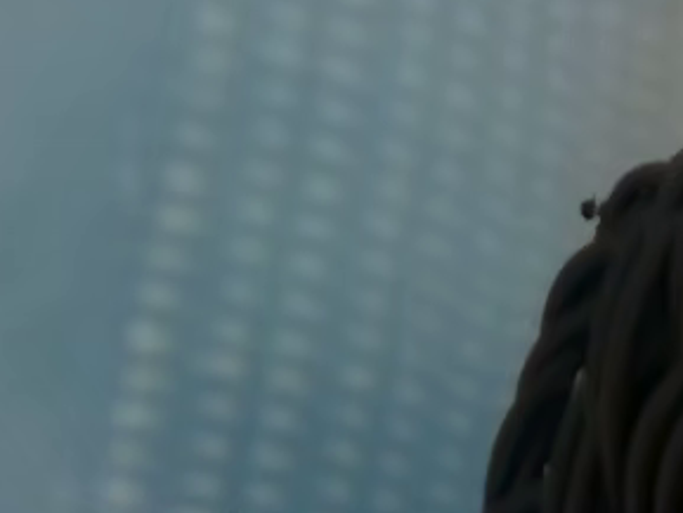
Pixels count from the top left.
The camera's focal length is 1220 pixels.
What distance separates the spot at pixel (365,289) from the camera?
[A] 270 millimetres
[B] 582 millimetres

A

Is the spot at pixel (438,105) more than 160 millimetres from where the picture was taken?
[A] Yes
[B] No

A

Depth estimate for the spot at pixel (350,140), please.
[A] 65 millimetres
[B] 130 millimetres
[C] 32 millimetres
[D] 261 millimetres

D

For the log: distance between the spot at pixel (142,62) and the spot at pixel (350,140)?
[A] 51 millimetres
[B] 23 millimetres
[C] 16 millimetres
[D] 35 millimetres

A

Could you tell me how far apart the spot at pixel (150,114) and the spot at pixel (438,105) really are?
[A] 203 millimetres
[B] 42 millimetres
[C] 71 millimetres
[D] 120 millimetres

C

